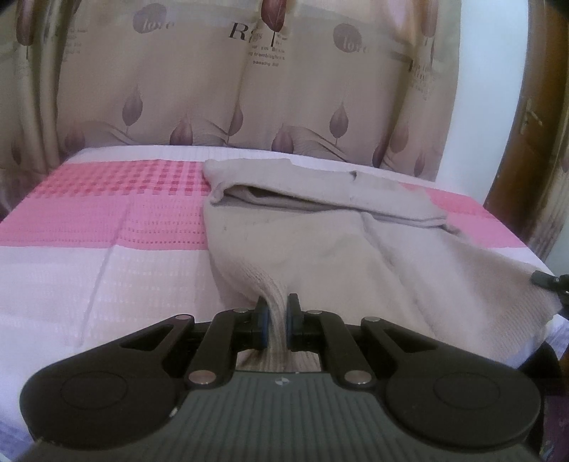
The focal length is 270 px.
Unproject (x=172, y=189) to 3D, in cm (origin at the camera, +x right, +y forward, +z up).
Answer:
(-17.1, 39.0, 7.1)

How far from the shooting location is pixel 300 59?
0.51m

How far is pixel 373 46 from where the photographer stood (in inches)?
19.91

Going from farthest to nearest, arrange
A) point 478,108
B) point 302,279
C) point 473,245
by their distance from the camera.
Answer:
point 478,108 > point 473,245 > point 302,279

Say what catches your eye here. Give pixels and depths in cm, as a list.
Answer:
- beige knit sweater (320,249): 30.9 cm
- leaf-print curtain (285,89): 54.4 cm

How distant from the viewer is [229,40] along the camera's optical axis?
461mm

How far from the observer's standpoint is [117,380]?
5.0 cm

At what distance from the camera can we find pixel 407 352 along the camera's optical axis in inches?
2.86

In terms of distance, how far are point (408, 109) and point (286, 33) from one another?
14.06 inches

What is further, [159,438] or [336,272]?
[336,272]

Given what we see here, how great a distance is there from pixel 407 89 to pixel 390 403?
0.74 m

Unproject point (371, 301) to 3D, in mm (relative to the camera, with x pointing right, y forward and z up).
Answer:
(90, 251, -67)

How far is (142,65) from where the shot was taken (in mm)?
446

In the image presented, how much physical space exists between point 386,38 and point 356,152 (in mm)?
330

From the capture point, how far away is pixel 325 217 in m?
0.37

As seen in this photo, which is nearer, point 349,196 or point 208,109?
point 349,196

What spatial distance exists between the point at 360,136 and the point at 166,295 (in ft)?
2.00

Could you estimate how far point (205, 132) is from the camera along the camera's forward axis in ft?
1.88
